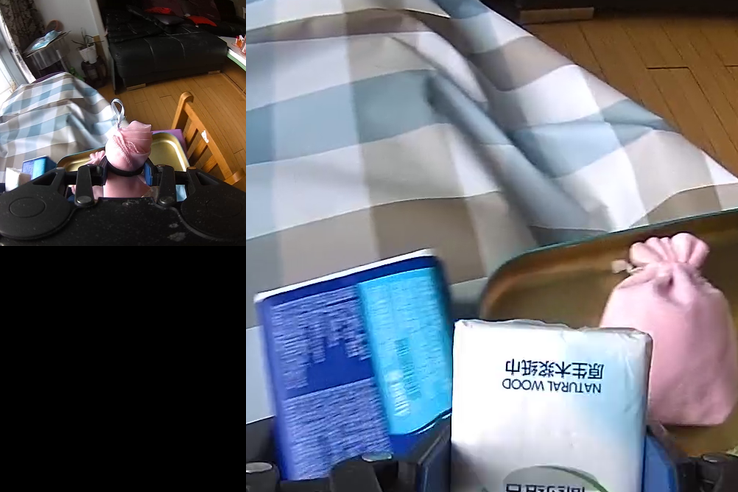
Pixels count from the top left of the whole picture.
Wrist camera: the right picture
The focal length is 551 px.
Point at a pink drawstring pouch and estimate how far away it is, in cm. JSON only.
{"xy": [676, 333], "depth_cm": 26.6}
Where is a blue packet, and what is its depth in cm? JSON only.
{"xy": [360, 362], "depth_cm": 23.3}
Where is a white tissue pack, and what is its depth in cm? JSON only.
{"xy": [547, 451], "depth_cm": 12.9}
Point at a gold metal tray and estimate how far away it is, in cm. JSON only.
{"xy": [547, 267], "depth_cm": 31.1}
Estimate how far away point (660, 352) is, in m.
0.265
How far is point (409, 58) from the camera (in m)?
0.389
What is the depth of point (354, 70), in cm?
37.6
